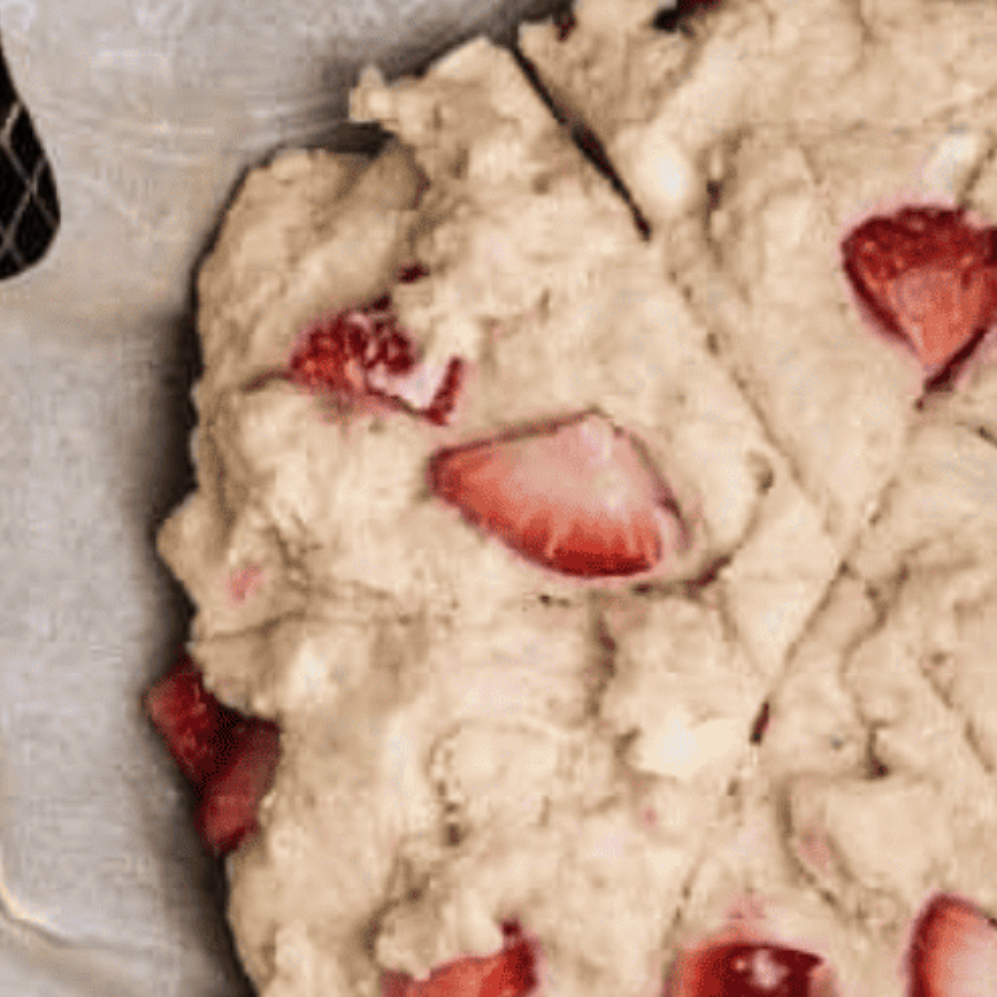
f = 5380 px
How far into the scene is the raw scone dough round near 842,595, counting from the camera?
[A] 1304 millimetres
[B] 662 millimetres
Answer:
B
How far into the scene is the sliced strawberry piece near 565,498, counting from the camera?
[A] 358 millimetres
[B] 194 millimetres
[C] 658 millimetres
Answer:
C
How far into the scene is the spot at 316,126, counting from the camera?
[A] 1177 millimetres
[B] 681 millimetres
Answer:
B
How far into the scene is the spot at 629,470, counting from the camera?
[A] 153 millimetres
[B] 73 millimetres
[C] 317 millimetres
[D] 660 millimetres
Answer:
D
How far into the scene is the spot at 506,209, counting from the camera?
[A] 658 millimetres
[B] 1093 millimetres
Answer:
A
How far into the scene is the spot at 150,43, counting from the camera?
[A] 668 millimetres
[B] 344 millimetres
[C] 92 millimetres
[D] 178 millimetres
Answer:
A
